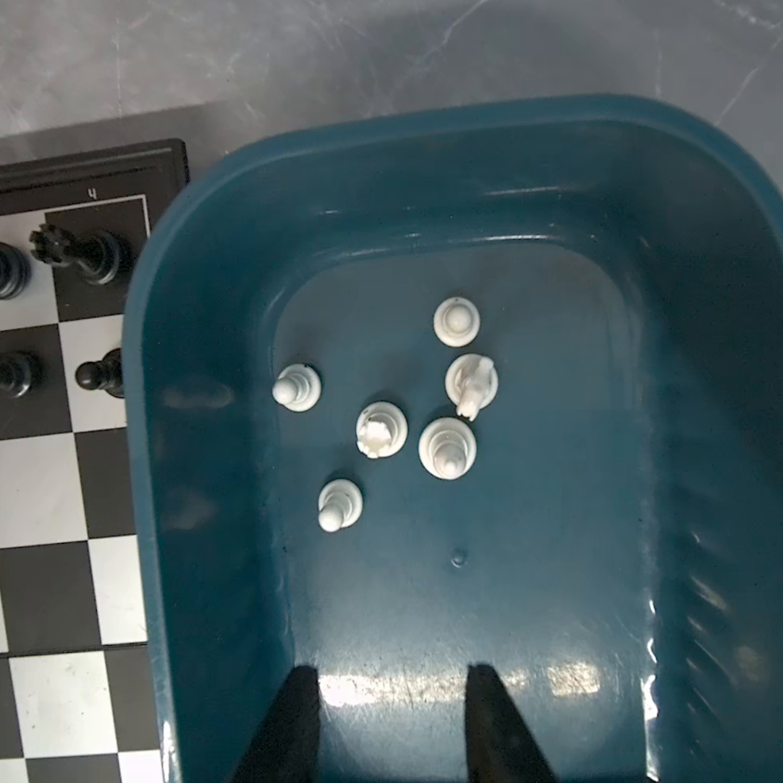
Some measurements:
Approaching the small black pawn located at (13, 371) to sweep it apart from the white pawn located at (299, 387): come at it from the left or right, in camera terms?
Right.
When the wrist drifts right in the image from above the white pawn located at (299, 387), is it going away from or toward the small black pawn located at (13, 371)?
Away from.
